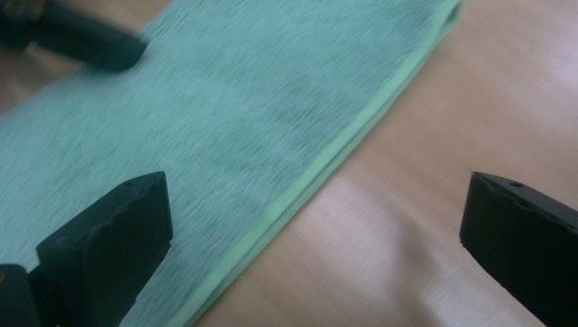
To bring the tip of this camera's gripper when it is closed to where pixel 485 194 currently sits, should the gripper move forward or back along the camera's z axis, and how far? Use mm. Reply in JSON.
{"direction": "back", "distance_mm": 38}

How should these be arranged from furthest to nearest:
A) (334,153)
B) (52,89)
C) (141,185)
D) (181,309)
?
(52,89)
(334,153)
(181,309)
(141,185)

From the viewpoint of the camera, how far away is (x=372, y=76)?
14.2 centimetres

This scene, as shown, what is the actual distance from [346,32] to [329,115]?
1.90 inches

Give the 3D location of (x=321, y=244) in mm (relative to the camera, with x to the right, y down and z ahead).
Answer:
(13, 32, 115)

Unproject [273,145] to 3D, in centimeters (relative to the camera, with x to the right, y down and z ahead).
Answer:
(-0.7, -0.8, 13.1)

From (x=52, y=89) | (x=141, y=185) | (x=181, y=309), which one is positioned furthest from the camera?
(x=52, y=89)

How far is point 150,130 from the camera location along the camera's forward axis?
13.8 cm

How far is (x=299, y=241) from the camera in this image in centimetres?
11.6

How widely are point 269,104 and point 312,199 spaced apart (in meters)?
0.05

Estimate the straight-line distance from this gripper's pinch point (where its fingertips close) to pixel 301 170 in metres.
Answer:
0.01

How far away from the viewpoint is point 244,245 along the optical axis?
0.379ft

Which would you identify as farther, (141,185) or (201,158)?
(201,158)

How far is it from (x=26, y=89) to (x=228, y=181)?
0.398ft

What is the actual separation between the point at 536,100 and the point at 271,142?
126 mm

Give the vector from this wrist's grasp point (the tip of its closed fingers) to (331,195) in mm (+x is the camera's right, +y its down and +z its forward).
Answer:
(9, 7, 10)

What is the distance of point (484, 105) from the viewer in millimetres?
138

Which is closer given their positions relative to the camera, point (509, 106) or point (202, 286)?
point (202, 286)

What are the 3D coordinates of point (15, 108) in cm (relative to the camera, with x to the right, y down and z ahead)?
(-13.5, -2.7, 14.6)

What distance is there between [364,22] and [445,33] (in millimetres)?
45

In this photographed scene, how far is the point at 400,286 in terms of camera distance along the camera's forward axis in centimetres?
10.8

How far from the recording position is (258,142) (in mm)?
132

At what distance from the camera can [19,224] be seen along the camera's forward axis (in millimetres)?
120

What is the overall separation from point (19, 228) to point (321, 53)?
151mm

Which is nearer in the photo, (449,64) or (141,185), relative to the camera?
(141,185)

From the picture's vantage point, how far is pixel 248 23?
156 millimetres

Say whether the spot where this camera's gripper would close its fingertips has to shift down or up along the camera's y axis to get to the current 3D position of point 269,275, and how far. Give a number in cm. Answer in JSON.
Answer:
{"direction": "down", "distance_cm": 3.6}
